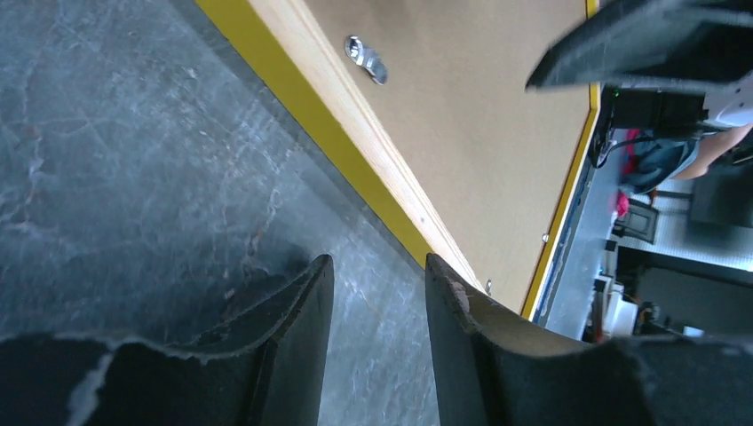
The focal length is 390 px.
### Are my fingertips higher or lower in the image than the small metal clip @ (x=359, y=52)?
Lower

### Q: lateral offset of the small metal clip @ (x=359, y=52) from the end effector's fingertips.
Left 0.6 centimeters

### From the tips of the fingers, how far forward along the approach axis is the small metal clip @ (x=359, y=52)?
4.9 centimeters

